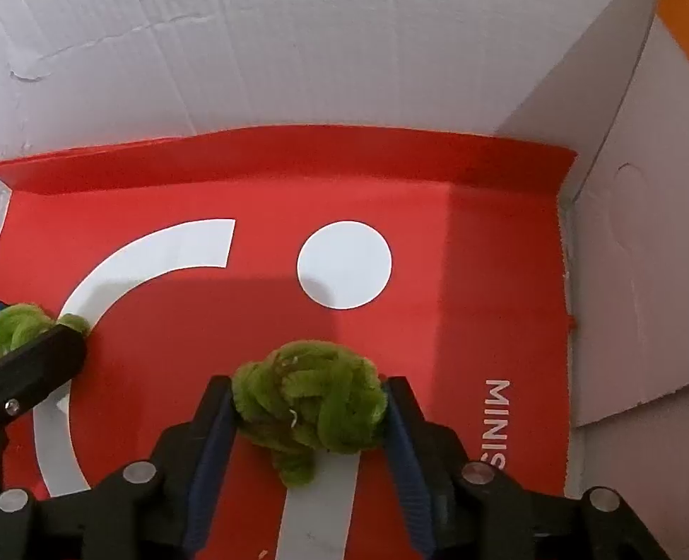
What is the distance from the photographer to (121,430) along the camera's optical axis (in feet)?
0.434

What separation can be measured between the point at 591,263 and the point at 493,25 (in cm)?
7.8

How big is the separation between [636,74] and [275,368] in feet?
0.412

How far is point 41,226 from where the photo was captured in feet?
0.557

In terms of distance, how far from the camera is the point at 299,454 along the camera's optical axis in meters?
0.114

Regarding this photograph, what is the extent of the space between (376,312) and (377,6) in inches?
3.56

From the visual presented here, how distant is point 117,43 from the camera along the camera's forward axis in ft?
0.345

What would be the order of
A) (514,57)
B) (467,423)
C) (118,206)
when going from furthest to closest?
(118,206) → (467,423) → (514,57)

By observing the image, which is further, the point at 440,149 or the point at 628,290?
the point at 440,149

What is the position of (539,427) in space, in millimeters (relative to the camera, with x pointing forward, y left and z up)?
(119, -61, -45)

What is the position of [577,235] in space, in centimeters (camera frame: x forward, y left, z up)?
(13.7, -8.2, 1.5)

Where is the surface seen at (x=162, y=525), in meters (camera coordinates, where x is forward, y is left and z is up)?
(0.062, 0.031, -0.043)

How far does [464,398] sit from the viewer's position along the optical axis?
0.126 metres

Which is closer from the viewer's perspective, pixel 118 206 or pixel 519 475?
pixel 519 475

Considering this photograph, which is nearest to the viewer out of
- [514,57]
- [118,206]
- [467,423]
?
[514,57]

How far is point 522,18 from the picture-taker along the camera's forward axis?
88 millimetres

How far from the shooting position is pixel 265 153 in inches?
5.85

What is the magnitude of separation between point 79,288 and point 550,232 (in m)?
0.182

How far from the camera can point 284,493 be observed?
120mm

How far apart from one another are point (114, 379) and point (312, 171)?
0.105 m

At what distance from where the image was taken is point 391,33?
0.101 metres

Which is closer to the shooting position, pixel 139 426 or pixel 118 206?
pixel 139 426

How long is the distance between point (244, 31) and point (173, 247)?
0.086 metres
